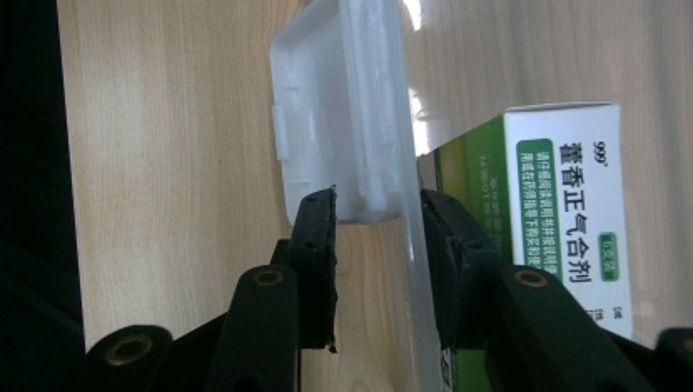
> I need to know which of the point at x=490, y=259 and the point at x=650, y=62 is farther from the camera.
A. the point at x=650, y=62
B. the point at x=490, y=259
A
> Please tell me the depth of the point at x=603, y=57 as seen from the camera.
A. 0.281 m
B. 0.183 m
B
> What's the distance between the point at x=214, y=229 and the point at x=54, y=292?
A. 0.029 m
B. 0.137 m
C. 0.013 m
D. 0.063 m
B
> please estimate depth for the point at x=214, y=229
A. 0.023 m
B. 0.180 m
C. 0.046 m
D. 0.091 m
B
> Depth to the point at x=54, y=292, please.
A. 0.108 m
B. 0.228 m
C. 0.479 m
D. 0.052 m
B
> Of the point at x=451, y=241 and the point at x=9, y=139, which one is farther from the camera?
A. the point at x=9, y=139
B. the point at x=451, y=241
A
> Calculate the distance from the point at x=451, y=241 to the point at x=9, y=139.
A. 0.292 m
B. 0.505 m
A
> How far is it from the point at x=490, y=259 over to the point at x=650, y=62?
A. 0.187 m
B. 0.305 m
A
